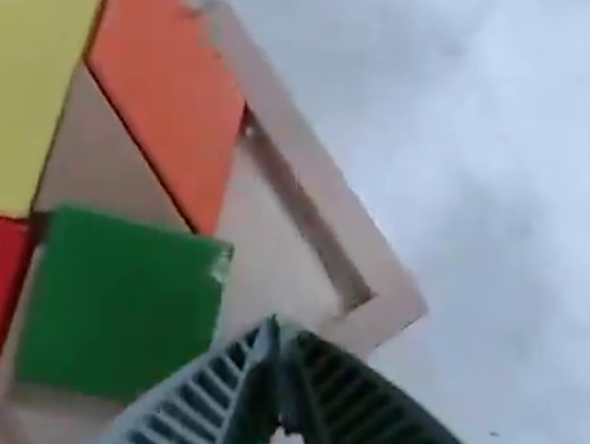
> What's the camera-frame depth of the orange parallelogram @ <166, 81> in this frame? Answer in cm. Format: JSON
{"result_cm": 14.9}
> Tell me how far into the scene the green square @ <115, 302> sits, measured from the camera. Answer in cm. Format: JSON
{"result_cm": 13.8}
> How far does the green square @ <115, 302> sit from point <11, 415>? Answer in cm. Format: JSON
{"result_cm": 2.9}
